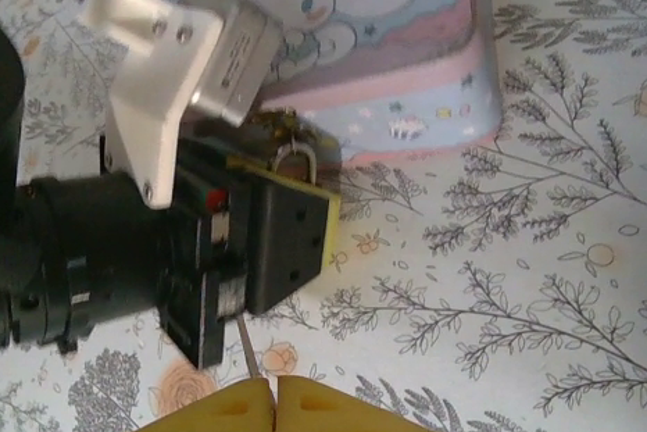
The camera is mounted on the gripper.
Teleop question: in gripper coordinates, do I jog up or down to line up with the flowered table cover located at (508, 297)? down
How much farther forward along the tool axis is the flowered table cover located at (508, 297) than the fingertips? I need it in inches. 4.4 in
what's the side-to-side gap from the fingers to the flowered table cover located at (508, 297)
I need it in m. right 0.099 m
